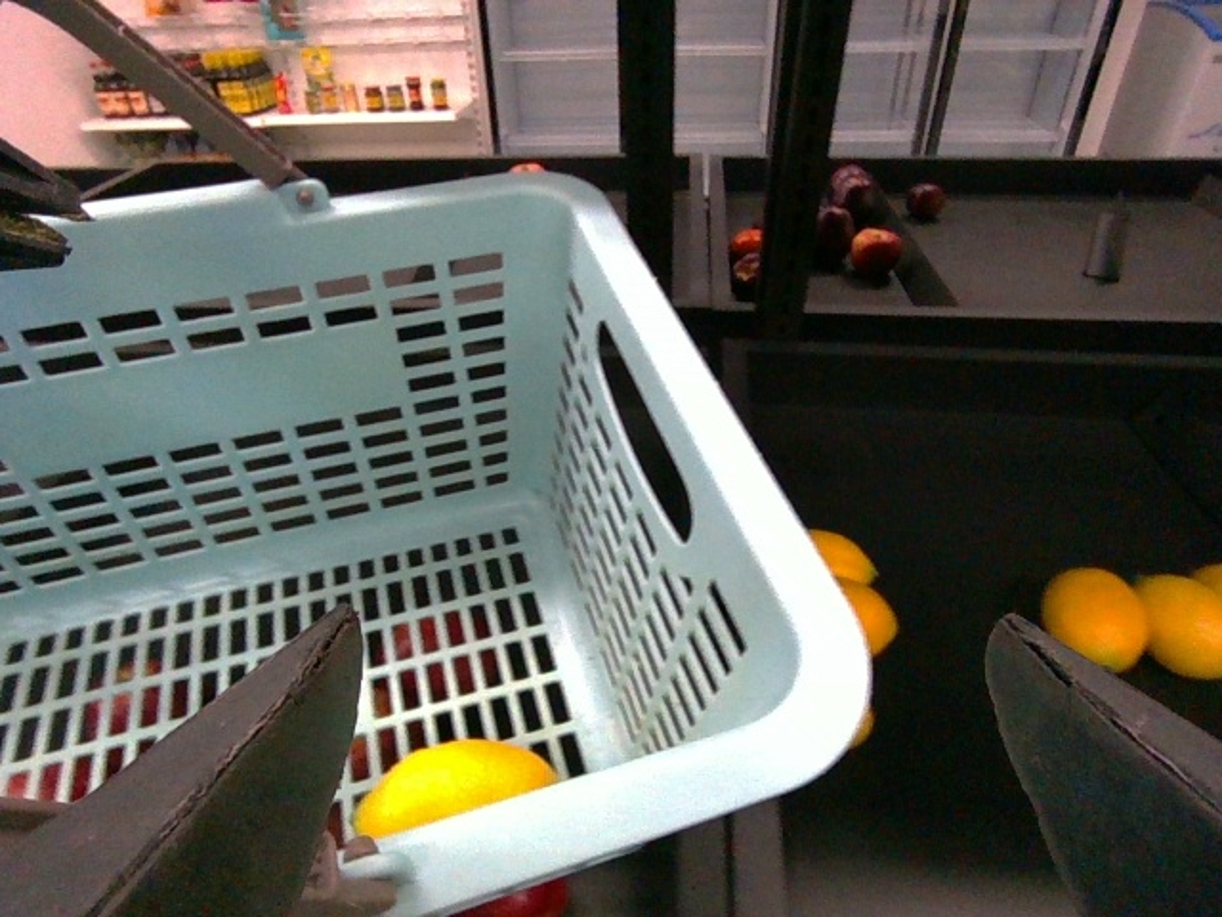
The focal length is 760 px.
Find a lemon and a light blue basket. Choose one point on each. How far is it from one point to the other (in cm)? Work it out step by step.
Lemon: pixel (451, 778), depth: about 28.2 cm
Light blue basket: pixel (291, 402), depth: about 35.3 cm
Difference across the image: about 17.2 cm
Depth difference = 35.3 - 28.2 = 7.1 cm
Distance = sqrt(difference across the image^2 + depth difference^2) = sqrt(17.2^2 + 7.1^2) = 18.6 cm
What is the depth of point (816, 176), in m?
0.642
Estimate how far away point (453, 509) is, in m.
0.432
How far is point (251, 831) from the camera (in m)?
0.074
